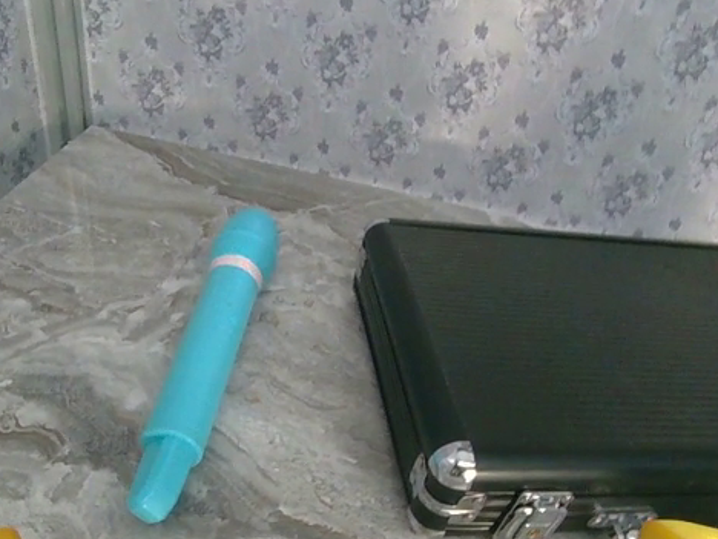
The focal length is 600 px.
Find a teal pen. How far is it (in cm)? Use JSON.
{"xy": [203, 355], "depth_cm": 33.1}
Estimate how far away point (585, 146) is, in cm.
54.6
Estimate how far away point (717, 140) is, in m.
0.523
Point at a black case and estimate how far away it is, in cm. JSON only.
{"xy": [586, 363], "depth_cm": 31.9}
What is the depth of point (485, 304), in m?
0.345
